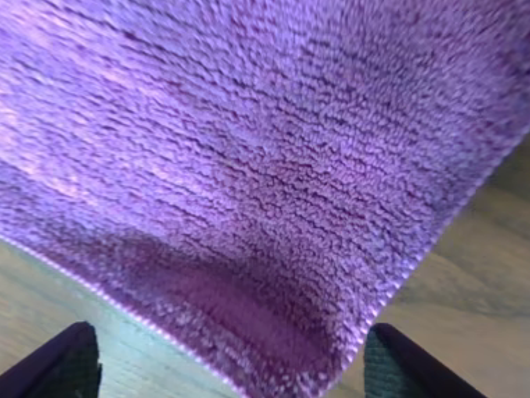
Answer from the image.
<question>In the wrist camera's image, what's the vertical gap between the cloth near column 202, row 125 and the gripper's pointing direction? In centimetres, please. Leave out the unit. Use signs: + is down.</question>
<answer>-3.8</answer>
<question>How far away along the pointing direction is the cloth near column 202, row 125 from the gripper fingertips? In centimetres, please. Leave out the unit.</question>
<answer>4.1</answer>
<question>Estimate the left/right move needed to align the gripper with the cloth near column 202, row 125. In centimetres, please. Leave out the unit. Use signs: + is right.</question>
<answer>-0.6</answer>
